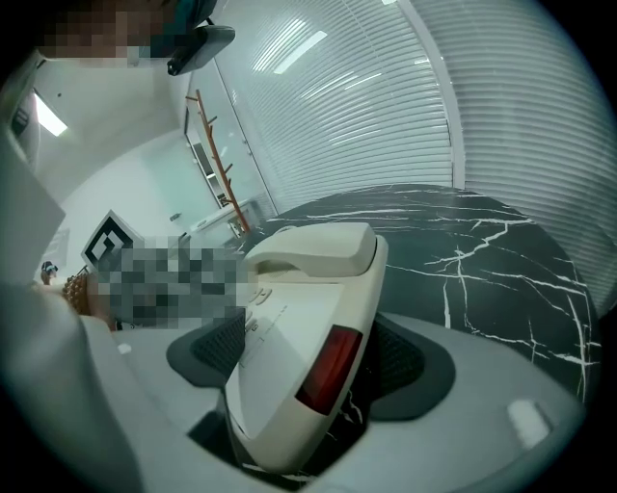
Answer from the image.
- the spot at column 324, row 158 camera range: 0.623 meters
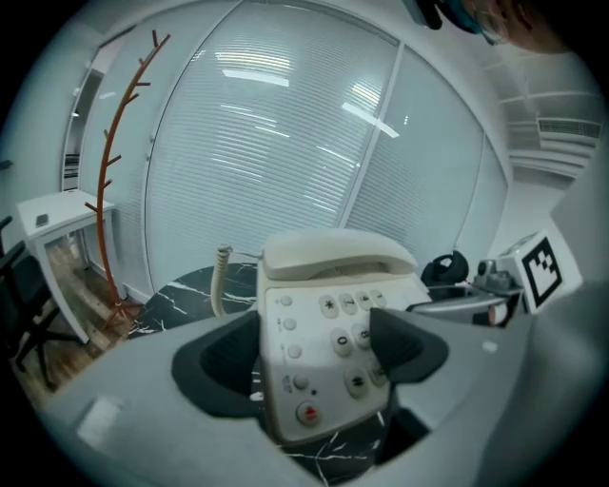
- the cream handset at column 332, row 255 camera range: 0.106 meters
